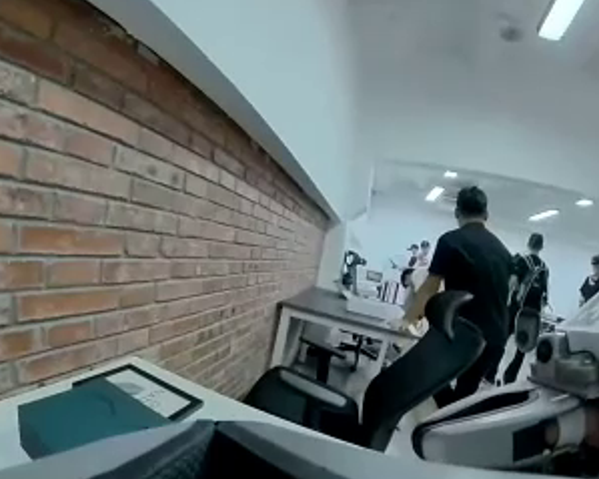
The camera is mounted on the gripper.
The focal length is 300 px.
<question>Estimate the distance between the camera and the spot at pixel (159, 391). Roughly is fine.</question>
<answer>0.5 metres</answer>
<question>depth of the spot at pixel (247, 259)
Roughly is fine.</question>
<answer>1.2 metres</answer>
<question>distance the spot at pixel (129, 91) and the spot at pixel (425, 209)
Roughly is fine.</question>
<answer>4.6 metres</answer>
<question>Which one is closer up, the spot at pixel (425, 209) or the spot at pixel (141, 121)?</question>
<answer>the spot at pixel (141, 121)</answer>
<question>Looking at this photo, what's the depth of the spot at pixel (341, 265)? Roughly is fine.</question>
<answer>3.1 metres</answer>
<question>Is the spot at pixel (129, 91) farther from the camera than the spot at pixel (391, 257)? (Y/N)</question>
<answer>N</answer>
